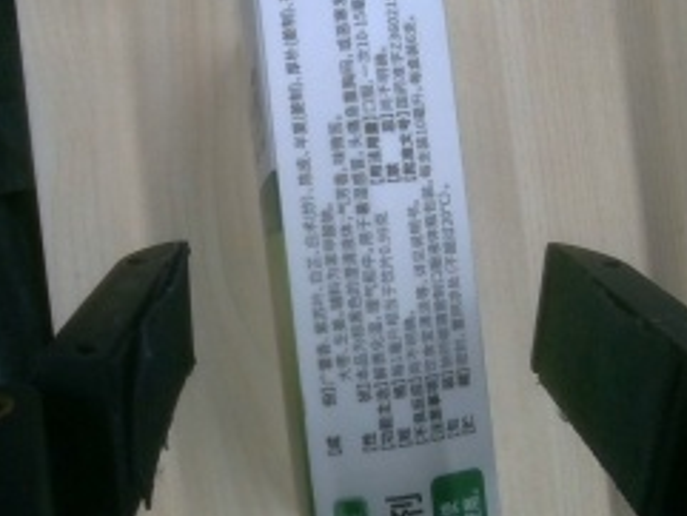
The range from the camera to the point at x=545, y=183 is 0.192 meters.
The range from the camera to the point at x=297, y=12 is 0.085 meters.
The range from the camera to the point at x=323, y=258 is 0.087 meters.
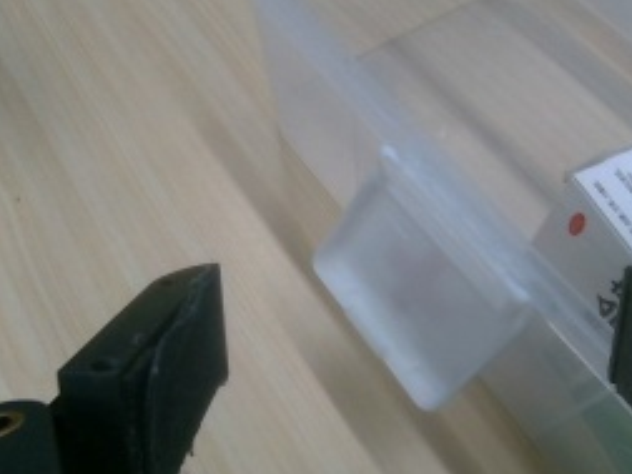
The range from the camera to the point at x=578, y=18 is 0.325 meters.
The range from the camera to the point at x=317, y=422 is 0.222 meters.
The range from the camera to the point at x=211, y=86 is 0.312 meters.
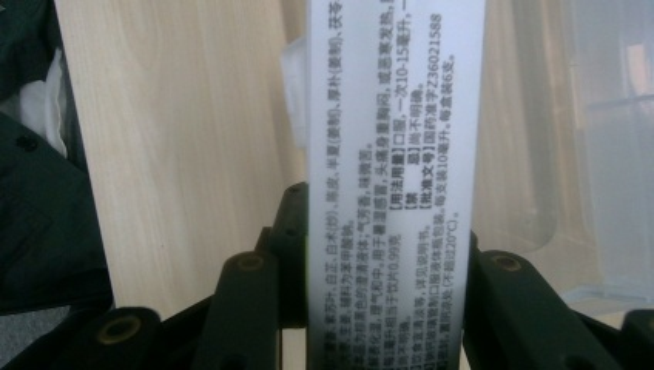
The range from the camera to the point at x=426, y=150 is 0.063 meters.
The range from the camera to the point at x=84, y=190 is 0.355 meters.
The range from the camera to the point at x=568, y=284 is 0.317 meters.
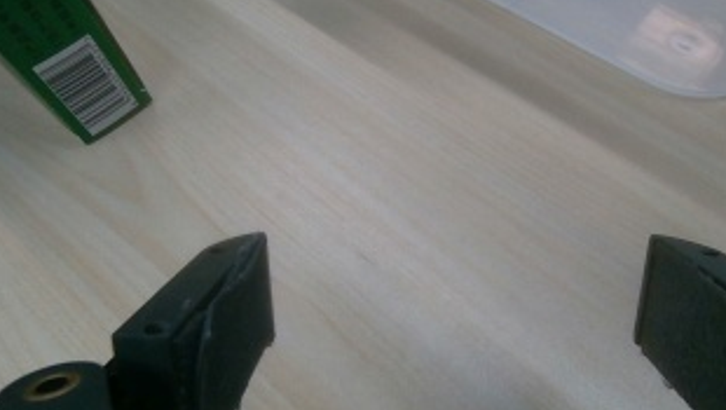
The range from the camera to the point at x=237, y=101 is 0.196 meters.
The range from the camera to the point at x=151, y=380 is 0.065 meters.
The range from the camera to the point at x=570, y=380 is 0.131 meters.
